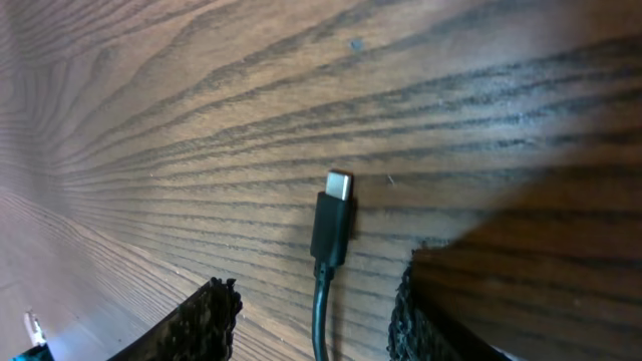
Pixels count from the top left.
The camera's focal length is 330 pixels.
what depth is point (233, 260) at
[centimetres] 15 cm
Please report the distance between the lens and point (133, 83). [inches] 6 in
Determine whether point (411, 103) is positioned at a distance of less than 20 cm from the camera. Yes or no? yes
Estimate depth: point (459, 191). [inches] 3 in
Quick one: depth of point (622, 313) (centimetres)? 7 cm
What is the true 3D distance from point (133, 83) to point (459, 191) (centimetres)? 15 cm
